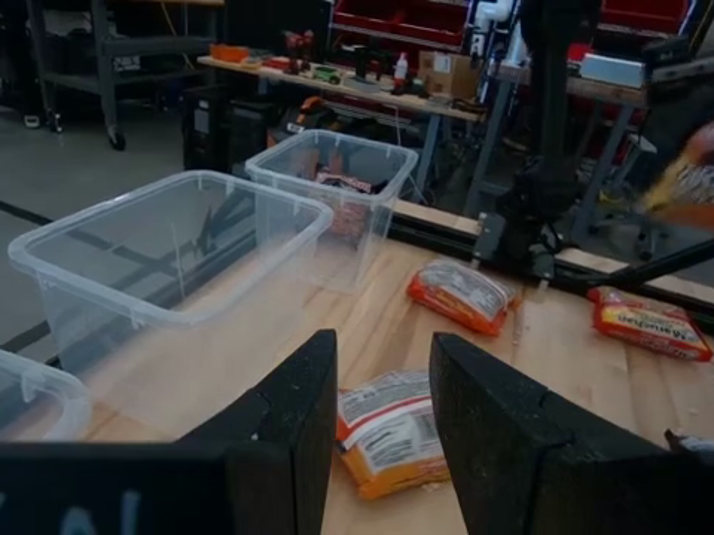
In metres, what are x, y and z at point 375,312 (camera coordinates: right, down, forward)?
(0.023, 0.058, 0.614)

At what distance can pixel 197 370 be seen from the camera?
1.219 feet

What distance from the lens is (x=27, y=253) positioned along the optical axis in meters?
0.35

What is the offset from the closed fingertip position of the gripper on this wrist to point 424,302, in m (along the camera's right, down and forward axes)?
(0.081, 0.026, 0.531)

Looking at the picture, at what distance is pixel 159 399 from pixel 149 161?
3.23 metres

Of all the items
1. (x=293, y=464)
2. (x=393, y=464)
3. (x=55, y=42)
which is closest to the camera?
(x=293, y=464)

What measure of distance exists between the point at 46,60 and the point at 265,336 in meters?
3.81

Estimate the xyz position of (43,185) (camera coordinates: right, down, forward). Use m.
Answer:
(-1.786, -0.471, 2.689)

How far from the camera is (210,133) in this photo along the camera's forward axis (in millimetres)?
3008

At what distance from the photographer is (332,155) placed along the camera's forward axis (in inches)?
29.47

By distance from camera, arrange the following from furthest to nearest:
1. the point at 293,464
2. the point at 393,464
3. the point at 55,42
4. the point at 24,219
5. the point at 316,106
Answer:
the point at 55,42 → the point at 316,106 → the point at 24,219 → the point at 393,464 → the point at 293,464

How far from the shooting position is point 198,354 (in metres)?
0.36

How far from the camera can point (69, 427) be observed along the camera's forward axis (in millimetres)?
230

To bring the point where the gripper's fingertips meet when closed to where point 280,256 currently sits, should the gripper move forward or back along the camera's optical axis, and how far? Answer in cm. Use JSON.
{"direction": "forward", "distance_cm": 29.5}

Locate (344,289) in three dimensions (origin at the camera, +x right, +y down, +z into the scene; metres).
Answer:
(-0.017, 0.028, 0.630)

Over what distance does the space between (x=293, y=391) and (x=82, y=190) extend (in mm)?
3099

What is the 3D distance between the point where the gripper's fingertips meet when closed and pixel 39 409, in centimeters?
23.5

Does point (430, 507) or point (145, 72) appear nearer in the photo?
point (430, 507)

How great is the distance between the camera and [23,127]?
11.215 feet

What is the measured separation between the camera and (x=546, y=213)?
71.1cm

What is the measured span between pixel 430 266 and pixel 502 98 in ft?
7.67

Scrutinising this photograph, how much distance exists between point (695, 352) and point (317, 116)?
2.50m

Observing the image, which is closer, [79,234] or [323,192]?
[79,234]

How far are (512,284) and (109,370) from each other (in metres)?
0.56

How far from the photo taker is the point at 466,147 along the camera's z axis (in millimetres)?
3543

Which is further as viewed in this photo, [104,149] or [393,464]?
[104,149]

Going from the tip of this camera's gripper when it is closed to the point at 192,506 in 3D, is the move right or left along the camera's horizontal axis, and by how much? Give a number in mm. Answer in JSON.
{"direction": "left", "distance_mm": 20}
